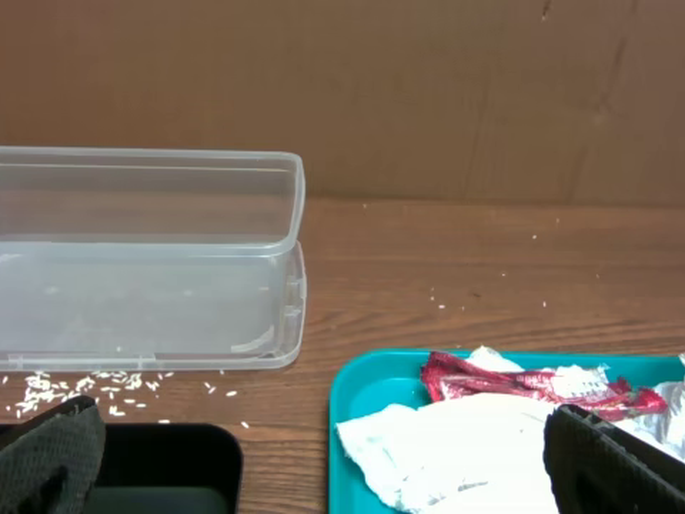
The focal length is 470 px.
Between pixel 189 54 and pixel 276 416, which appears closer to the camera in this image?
pixel 276 416

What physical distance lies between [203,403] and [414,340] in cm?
16.9

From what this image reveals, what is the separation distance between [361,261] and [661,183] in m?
0.441

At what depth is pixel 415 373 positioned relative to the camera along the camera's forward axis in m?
0.330

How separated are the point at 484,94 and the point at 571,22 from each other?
114mm

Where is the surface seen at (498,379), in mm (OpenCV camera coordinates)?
(103, 80, 307)

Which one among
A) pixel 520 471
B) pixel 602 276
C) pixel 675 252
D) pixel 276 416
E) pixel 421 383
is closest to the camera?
pixel 520 471

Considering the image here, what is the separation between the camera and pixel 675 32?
0.525 meters

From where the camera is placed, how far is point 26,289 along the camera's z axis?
11.25 inches

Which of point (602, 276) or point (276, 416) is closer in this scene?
point (276, 416)

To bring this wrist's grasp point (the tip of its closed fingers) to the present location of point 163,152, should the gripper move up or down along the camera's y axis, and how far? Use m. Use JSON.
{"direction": "up", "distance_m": 0.129}

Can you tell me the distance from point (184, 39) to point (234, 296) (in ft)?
1.128

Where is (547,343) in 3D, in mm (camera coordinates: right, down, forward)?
(166, 70, 381)

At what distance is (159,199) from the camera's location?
433 mm

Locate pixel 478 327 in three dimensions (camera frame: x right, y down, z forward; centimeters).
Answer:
(11.5, 6.0, 39.4)

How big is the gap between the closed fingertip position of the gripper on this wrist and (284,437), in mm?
211

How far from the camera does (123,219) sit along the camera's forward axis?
447 millimetres

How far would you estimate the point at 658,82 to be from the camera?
55.3 centimetres

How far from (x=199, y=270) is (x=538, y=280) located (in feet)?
1.095

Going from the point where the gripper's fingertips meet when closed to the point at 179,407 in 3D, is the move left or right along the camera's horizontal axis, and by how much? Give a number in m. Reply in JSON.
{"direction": "left", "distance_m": 0.104}

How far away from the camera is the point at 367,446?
26.1 cm

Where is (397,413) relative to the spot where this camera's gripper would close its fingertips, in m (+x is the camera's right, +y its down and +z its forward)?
(0.036, 0.058, 0.180)

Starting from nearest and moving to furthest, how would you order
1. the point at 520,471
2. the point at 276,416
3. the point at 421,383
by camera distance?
the point at 520,471 → the point at 276,416 → the point at 421,383

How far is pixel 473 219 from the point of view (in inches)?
22.56

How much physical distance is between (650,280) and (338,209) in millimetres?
342

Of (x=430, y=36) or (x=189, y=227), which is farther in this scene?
(x=430, y=36)

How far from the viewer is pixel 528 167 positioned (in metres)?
0.598
